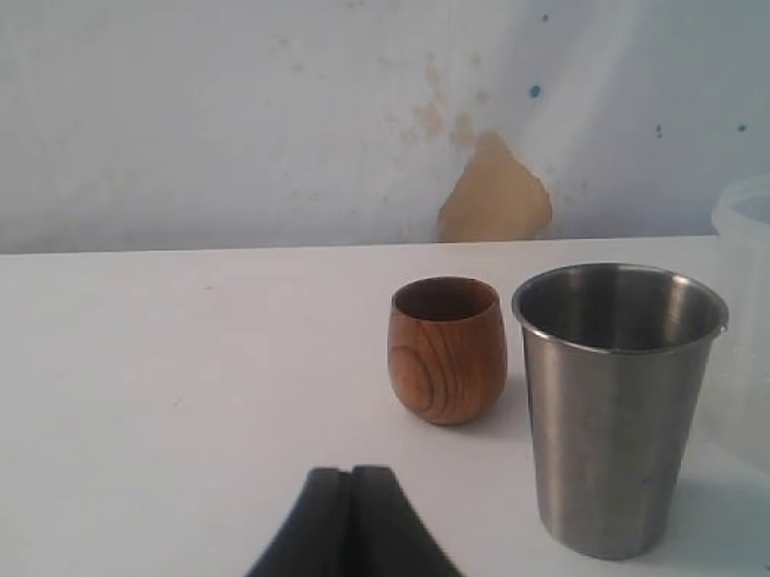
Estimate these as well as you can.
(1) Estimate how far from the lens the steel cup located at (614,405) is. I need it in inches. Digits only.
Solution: 12.0
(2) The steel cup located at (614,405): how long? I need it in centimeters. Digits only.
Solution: 13.8
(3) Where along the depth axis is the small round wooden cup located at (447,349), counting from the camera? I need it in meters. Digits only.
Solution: 0.421
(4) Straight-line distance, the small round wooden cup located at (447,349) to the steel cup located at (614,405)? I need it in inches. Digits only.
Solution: 5.1
